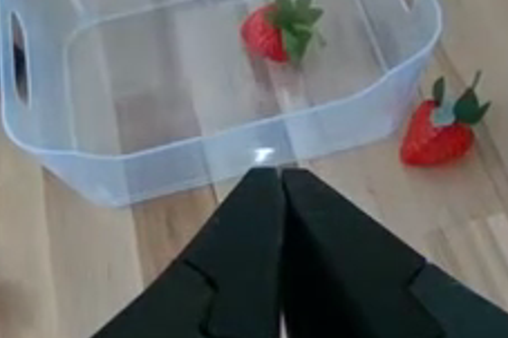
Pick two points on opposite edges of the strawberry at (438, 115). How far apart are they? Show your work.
Actual size ≈ 2.7 cm
Edges: (417, 107), (471, 129)
Apparent size = √((471 − 417)² + (129 − 107)²) = 58 px
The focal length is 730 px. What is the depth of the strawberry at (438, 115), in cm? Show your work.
Depth = focal length × actual size ÷ apparent size = 730 × 2.7 ÷ 58 = 34.0 cm
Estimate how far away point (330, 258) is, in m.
0.08
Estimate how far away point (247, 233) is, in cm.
8.2
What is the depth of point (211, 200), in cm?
36.0
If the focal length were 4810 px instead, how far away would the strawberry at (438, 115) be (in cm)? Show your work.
Depth = focal length × actual size ÷ apparent size = 4810 × 2.7 ÷ 58 = 223.9 cm
